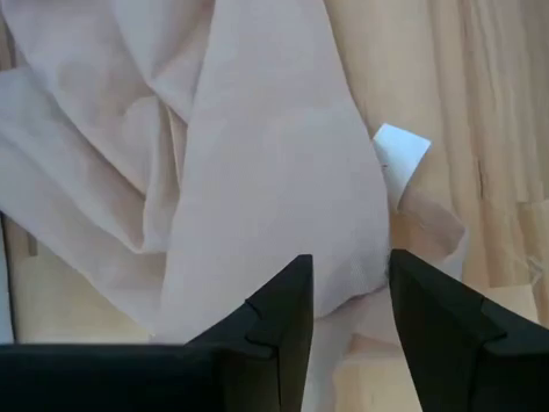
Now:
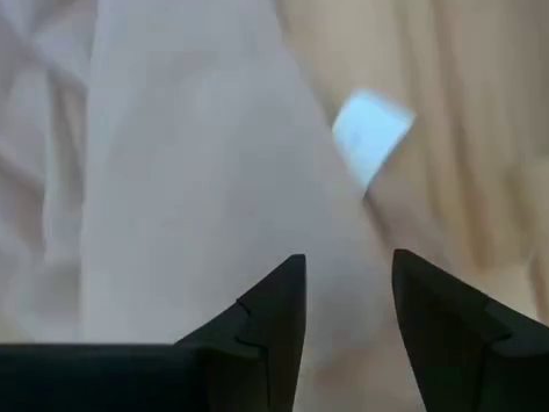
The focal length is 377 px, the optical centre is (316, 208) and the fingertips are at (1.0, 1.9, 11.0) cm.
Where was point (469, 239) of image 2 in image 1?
[484, 260]
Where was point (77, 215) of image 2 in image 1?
[171, 210]
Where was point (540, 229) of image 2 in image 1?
[546, 255]
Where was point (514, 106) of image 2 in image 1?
[529, 151]
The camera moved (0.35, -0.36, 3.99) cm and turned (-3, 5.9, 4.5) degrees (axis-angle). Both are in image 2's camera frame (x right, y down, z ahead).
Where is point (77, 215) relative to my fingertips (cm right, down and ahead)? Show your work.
In image 1: (171, 210)
Lens distortion: small
Corrected for the turn = (171, 210) rotated by (3, -5.9, -4.5) degrees = (124, 203)
Disparity in x = 124 - 77 = 47 px
Pixels from centre = 124 - 316 = -192 px
Depth = (focal length * move right - pixels from centre * move ahead) / disparity = (377 * 0.35 - (-192) * 3.99) / 47 = (131.95 - (-766.08)) / 47 = 898.03 / 47 = 19.1 cm
Right of the camera = (x - centre x) * depth / focal length = (77 - 316) * 19.1 / 377 = -12.1 cm
Down from the camera = (y - centre y) * depth / focal length = (215 - 208) * 19.1 / 377 = 0.4 cm
From the fingertips = (right, down, depth) - fingertips = (-12.1, 0.4, 19.1) - (1.0, 1.9, 11.0) = (-13.1, -1.5, 8.1) cm
Would the fingertips close on that exact spot? no
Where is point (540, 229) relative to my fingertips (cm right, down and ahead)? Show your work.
In image 1: (546, 255)
Lens distortion: small
Corrected for the turn = (546, 255) rotated by (3, -5.9, -4.5) degrees = (497, 217)
Disparity in x = 497 - 540 = -43 px
Pixels from centre = 497 - 316 = 181 px
Depth = (focal length * move right - pixels from centre * move ahead) / disparity = (377 * 0.35 - 181 * 3.99) / (-43) = (131.95 - 722.19) / (-43) = -590.24 / (-43) = 13.7 cm
Right of the camera = (x - centre x) * depth / focal length = (540 - 316) * 13.7 / 377 = 8.1 cm
Down from the camera = (y - centre y) * depth / focal length = (229 - 208) * 13.7 / 377 = 0.8 cm
From the fingertips = (right, down, depth) - fingertips = (8.1, 0.8, 13.7) - (1.0, 1.9, 11.0) = (7.1, -1.1, 2.7) cm
Would the fingertips close on that exact spot? no
